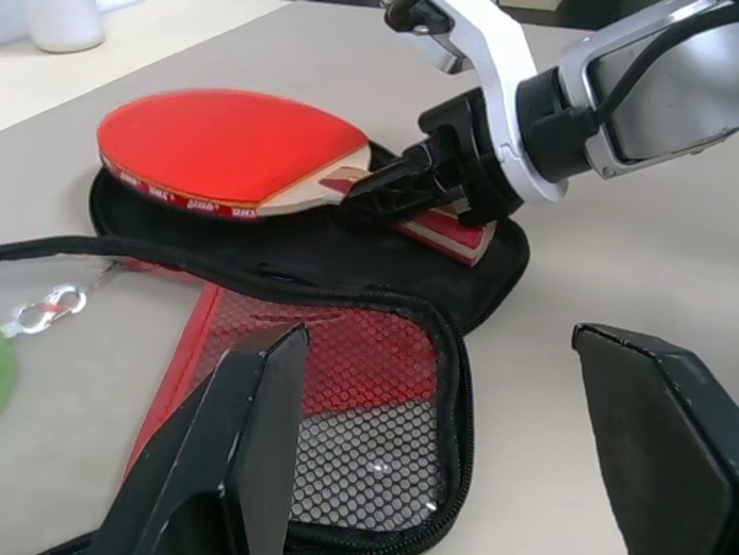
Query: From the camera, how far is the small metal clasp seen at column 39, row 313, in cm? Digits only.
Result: 29.4
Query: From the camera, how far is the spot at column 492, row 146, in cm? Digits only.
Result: 26.3
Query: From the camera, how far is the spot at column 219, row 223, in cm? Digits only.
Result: 34.3
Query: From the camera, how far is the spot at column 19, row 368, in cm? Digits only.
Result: 26.4
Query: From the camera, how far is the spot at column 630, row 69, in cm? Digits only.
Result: 21.3
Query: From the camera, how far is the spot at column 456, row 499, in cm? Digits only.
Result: 19.1
